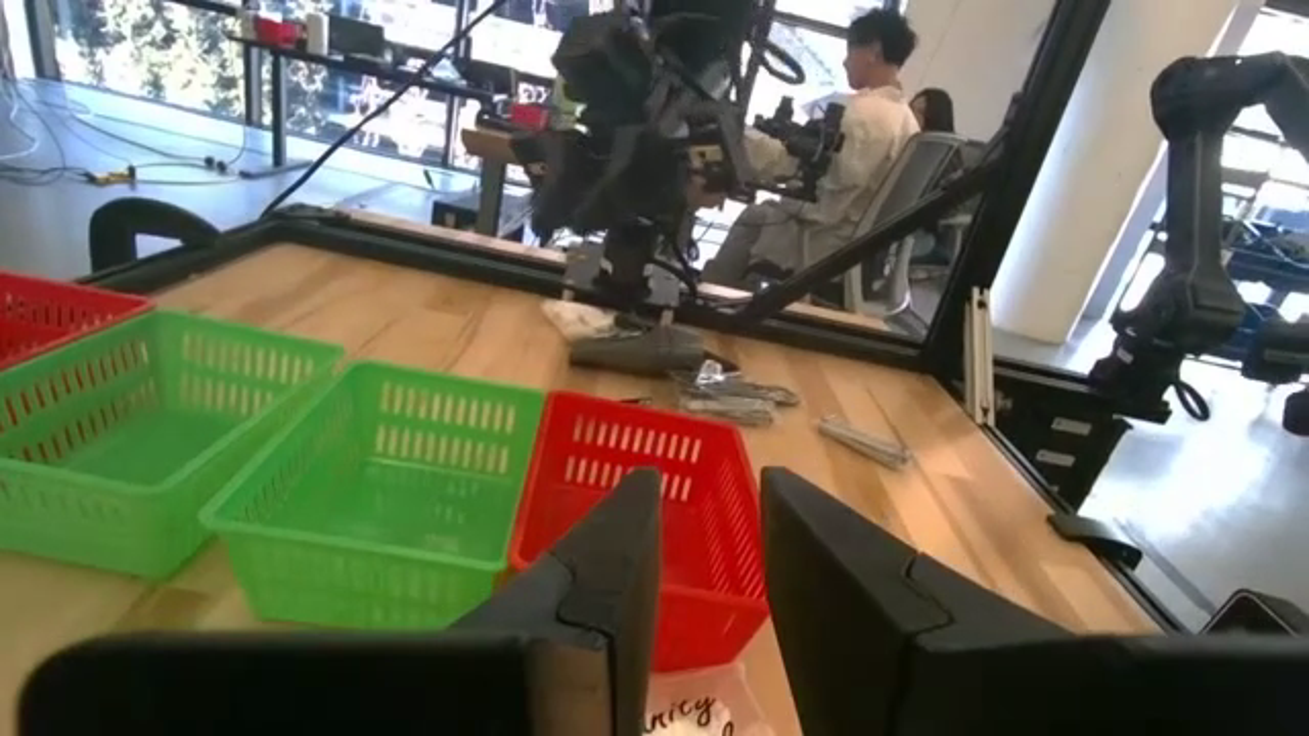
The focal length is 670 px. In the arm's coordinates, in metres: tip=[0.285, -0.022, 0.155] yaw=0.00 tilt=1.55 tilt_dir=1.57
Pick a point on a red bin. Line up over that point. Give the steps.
Red bin: at (602, 438)
Where the gripper would land: below the image
Offset right in the image ≈ -0.019 m
Offset up in the image ≈ 0.251 m
Image right, in the arm's axes = (cos(yaw), sin(yaw)) = (cos(0.00), sin(0.00)) = (1.000, 0.000)
Image up, in the arm's axes = (-sin(yaw), cos(yaw)) = (0.000, 1.000)
Move = offset right * image right + offset up * image up = -0.019 * (1.000, 0.000) + 0.251 * (0.000, 1.000) = (-0.019, 0.251) m
Goal = tip + move = (0.285, -0.022) + (-0.019, 0.251) = (0.266, 0.229) m
Distance to move = sqrt((-0.019)^2 + 0.251^2) = 0.252 m
Lined up already (within 0.02 m)? 0.252 >= 0.02, so no
